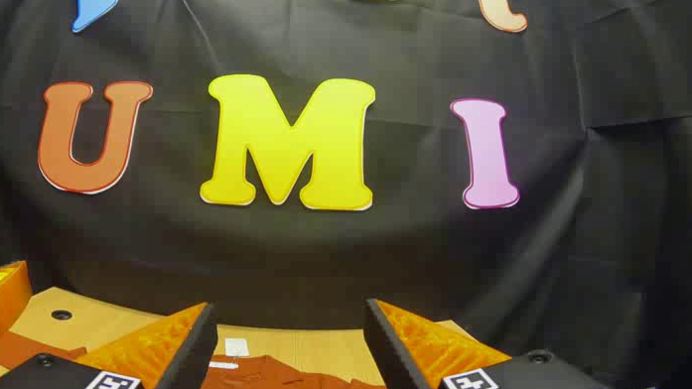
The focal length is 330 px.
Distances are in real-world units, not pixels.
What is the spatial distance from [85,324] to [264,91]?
2.500ft

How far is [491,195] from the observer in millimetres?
739

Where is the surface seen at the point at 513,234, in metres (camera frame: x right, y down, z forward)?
(0.456, 0.130, 0.773)

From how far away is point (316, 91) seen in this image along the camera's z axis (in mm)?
647

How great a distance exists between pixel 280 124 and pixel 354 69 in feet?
0.739

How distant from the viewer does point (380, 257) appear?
70.4 cm

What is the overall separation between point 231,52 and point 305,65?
170mm

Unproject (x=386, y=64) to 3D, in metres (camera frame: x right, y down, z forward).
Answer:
(0.106, -0.342, 0.690)

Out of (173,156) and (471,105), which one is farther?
(471,105)

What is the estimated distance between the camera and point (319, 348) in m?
0.652

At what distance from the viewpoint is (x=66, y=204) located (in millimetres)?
533

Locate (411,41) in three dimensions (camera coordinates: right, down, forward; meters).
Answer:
(0.181, -0.428, 0.709)

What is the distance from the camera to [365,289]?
2.372 feet

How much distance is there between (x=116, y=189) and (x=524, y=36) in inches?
48.51

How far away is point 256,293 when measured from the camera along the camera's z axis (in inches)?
26.67

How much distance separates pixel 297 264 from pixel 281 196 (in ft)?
0.561

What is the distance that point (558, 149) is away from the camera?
30.65 inches

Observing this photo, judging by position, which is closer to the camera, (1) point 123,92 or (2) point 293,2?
(1) point 123,92

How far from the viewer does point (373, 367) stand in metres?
0.581

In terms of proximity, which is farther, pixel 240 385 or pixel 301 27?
pixel 301 27

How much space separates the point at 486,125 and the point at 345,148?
0.382 m
